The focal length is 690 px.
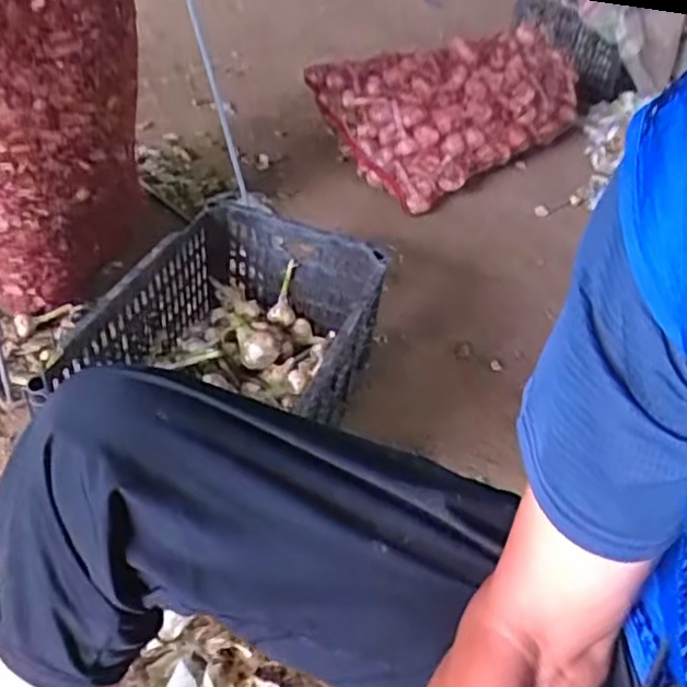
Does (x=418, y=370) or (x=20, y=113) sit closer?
(x=20, y=113)

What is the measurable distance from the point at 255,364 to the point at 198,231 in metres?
0.212

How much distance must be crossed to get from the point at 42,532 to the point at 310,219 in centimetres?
106.0

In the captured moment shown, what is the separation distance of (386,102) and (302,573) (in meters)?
1.218

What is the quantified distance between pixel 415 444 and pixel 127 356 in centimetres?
44.5

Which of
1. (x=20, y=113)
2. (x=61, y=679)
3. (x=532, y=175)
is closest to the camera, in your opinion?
(x=61, y=679)

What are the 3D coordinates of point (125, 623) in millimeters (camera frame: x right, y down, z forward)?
(-146, 187, 459)

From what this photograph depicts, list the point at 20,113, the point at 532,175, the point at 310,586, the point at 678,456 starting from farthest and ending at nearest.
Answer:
1. the point at 532,175
2. the point at 20,113
3. the point at 310,586
4. the point at 678,456

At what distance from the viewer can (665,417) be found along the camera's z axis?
27.6 centimetres

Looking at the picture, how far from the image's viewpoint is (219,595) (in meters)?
0.415

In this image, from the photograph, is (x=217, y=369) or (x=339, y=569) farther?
(x=217, y=369)

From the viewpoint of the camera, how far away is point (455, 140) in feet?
4.791

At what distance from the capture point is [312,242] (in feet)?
3.300

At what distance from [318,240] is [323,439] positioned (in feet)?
1.959

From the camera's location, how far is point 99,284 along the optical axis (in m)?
1.165

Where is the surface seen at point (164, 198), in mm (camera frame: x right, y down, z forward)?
(-352, -286, 1351)

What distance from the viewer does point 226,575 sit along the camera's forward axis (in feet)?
1.359

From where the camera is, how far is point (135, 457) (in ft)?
1.318

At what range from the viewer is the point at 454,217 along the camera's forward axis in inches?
57.70

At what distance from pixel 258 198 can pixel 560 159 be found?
0.741m

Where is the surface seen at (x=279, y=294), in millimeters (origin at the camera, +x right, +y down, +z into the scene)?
(-101, -77, 1087)

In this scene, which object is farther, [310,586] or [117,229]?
[117,229]

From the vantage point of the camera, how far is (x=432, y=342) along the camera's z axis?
1179mm
